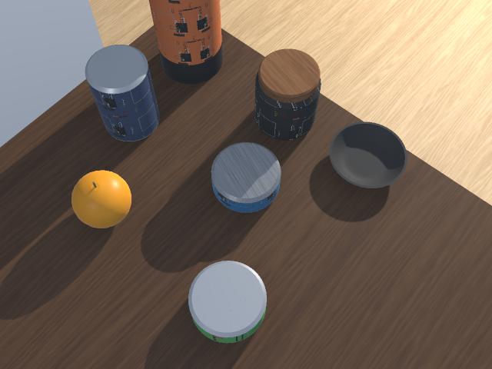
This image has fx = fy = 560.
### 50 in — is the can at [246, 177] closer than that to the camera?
Yes.

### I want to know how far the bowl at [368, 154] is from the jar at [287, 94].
Approx. 5.8 in.

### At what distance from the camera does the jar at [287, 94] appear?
Approx. 25.7 in.

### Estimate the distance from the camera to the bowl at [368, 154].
Approx. 28.4 in.

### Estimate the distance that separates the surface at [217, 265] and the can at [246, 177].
Approx. 4.6 in.

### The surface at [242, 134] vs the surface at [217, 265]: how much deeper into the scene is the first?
Approx. 4.9 in.

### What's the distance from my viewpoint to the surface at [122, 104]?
Approx. 26.0 in.

